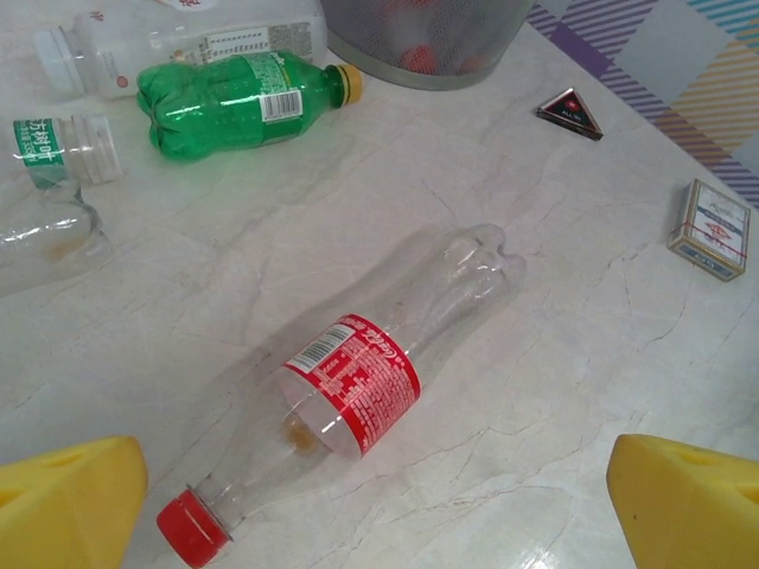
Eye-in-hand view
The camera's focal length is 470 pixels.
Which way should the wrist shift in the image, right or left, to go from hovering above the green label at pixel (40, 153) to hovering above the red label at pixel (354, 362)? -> right
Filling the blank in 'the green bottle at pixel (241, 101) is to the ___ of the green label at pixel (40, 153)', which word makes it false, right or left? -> left
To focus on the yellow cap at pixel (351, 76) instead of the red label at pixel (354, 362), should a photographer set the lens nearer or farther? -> farther
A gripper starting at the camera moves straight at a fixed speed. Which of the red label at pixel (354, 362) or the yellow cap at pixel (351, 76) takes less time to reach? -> the red label
